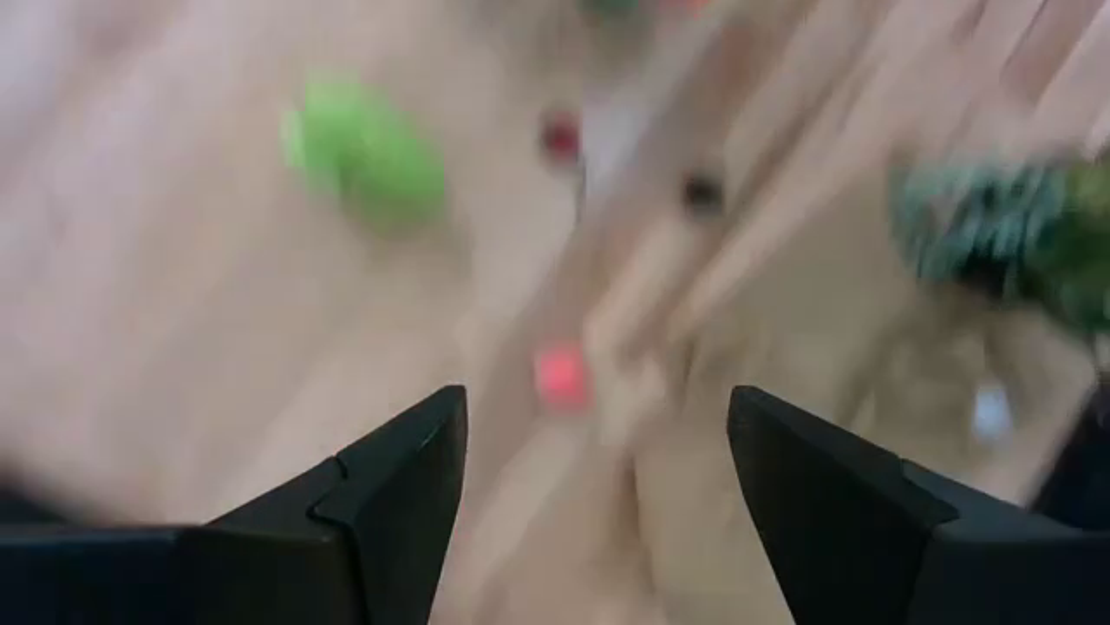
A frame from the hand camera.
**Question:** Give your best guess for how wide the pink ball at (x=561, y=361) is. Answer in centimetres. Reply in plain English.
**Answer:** For the pink ball at (x=561, y=361), the width is 3.1 cm.

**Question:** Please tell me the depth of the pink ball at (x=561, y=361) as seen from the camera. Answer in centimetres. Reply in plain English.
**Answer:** The depth of the pink ball at (x=561, y=361) is 33.1 cm.

